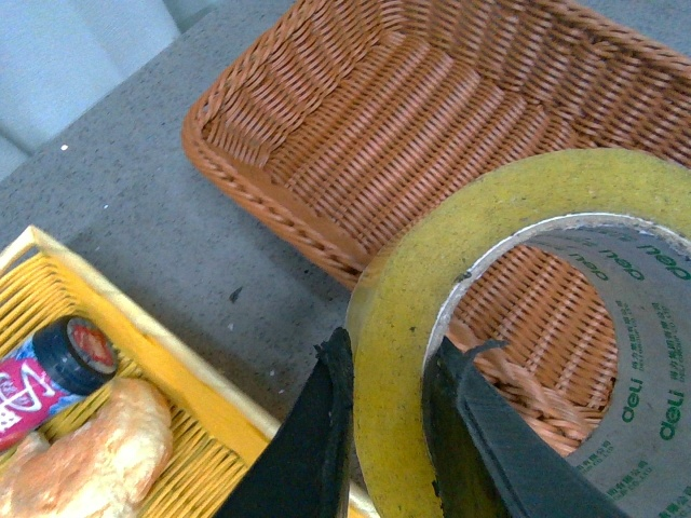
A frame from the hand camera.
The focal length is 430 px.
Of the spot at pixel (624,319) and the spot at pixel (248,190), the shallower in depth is the spot at pixel (624,319).
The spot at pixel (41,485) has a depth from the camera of twenty-one centimetres.
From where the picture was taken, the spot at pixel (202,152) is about twenty-six centimetres away.
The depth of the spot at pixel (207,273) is thirty centimetres.
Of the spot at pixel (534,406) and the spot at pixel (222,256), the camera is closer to the spot at pixel (534,406).
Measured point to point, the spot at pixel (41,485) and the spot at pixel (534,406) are twenty-five centimetres apart.
